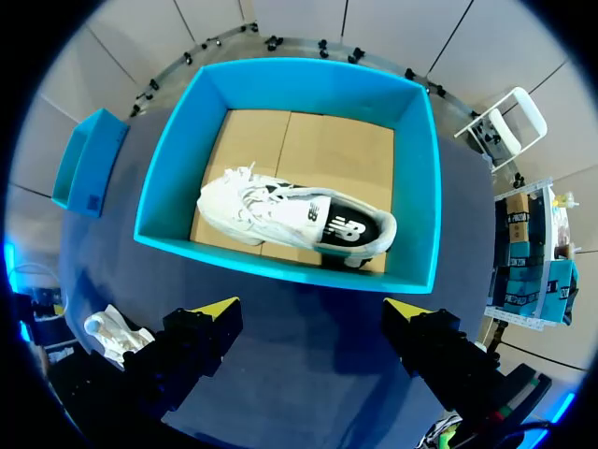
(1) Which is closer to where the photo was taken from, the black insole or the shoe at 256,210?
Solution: It looks like the shoe is nearer.
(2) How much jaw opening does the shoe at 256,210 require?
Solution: Approximately 7.2 cm.
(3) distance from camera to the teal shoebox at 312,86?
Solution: About 26.7 cm.
